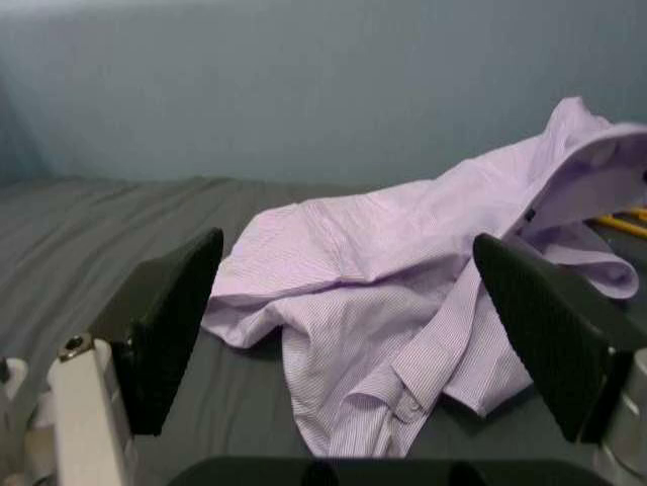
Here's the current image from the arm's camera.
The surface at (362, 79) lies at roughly 75 centimeters from the camera.
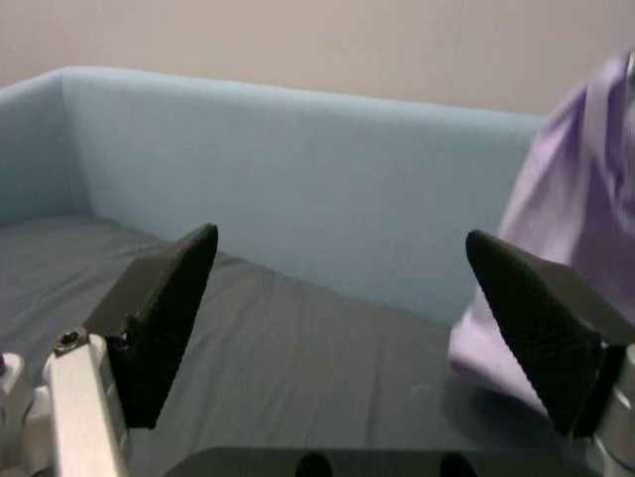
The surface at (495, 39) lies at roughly 76 centimeters from the camera.
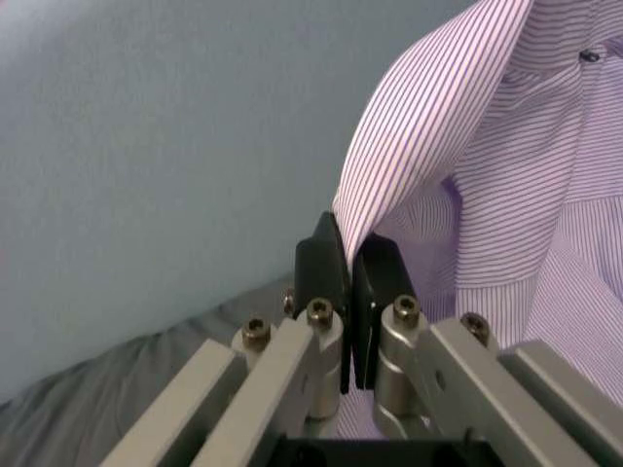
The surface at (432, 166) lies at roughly 11 centimeters from the camera.
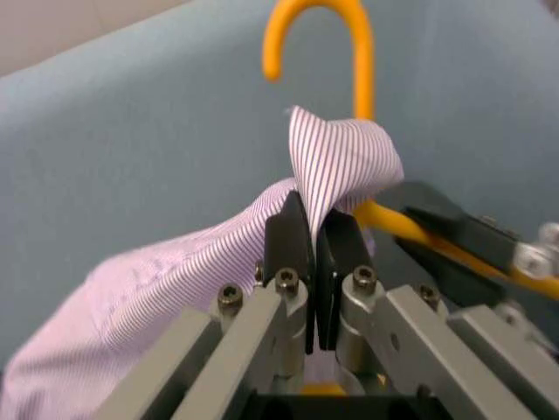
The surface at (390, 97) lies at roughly 58 centimeters from the camera.
